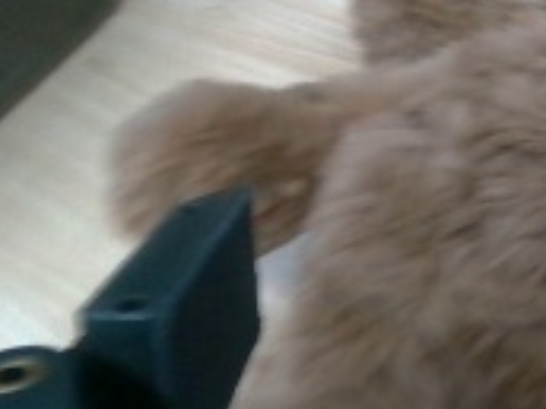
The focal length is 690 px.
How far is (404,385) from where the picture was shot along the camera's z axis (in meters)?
0.142

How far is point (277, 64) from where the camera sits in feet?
1.107

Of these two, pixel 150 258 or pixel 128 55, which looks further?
pixel 128 55

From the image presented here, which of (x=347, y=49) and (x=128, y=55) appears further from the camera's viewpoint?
(x=128, y=55)

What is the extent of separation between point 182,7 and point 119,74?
0.054m

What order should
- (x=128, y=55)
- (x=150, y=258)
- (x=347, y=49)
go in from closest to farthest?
(x=150, y=258) → (x=347, y=49) → (x=128, y=55)

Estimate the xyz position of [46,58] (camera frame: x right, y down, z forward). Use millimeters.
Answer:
(-115, -76, 382)

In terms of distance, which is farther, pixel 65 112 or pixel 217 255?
pixel 65 112

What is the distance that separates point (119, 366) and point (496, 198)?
0.103 meters

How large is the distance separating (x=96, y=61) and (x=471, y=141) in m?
0.255

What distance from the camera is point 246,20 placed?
14.28 inches

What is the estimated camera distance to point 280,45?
1.133ft

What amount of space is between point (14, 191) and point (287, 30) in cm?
14.7

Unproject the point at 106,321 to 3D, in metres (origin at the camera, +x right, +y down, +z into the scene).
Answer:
(-0.016, 0.012, 0.073)

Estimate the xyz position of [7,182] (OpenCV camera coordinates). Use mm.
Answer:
(-116, -10, 333)

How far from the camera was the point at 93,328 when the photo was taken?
0.242ft

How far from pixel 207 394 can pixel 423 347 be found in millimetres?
72

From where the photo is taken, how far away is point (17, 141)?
1.141 feet

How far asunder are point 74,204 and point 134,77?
77 mm

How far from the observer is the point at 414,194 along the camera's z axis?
15.9 centimetres

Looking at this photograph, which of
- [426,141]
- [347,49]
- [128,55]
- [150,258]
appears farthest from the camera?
[128,55]

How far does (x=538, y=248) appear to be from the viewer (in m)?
0.137

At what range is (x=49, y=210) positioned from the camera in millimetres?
316
